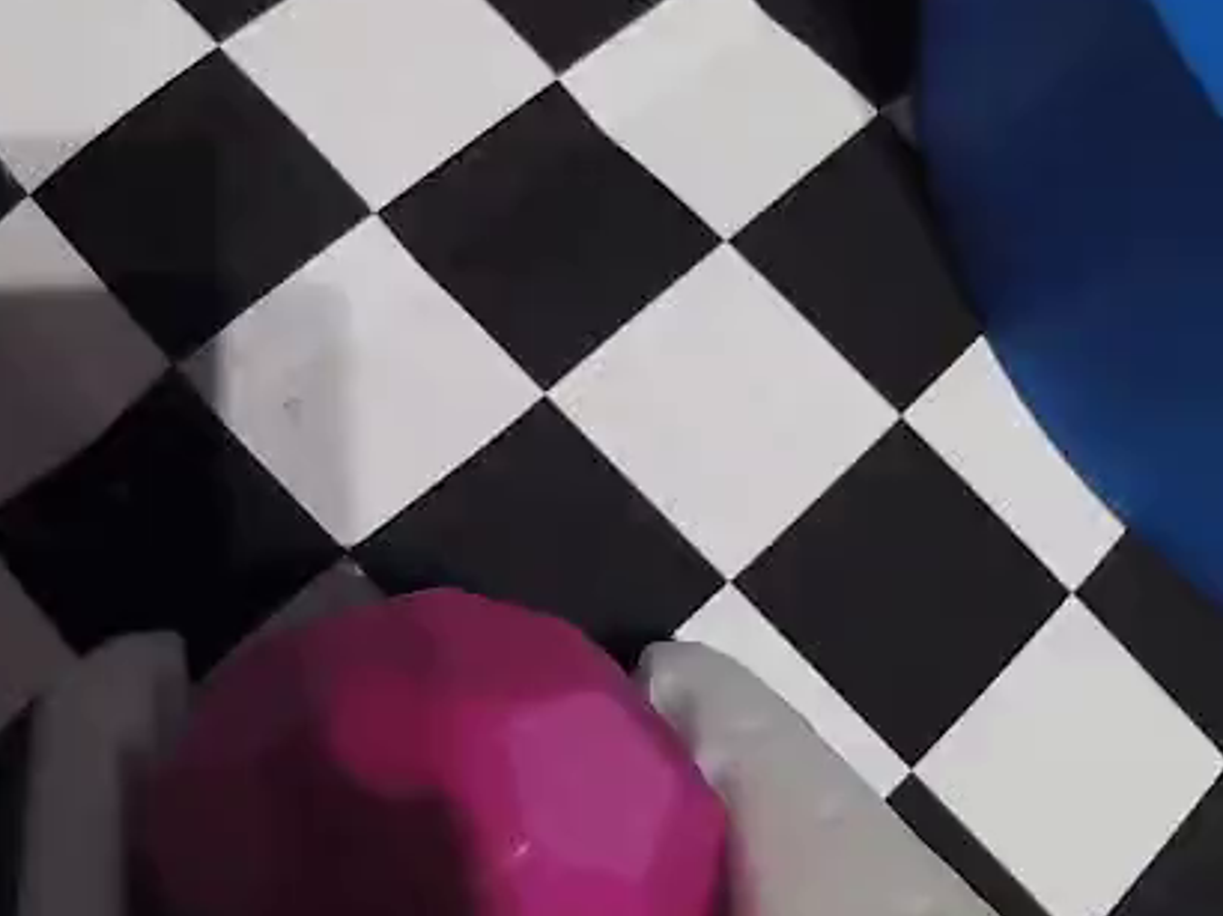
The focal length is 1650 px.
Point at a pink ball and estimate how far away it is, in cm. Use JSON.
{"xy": [431, 845], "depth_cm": 8.1}
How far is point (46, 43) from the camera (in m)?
0.13
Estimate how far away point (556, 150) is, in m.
0.13
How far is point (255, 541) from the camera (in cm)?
11.9
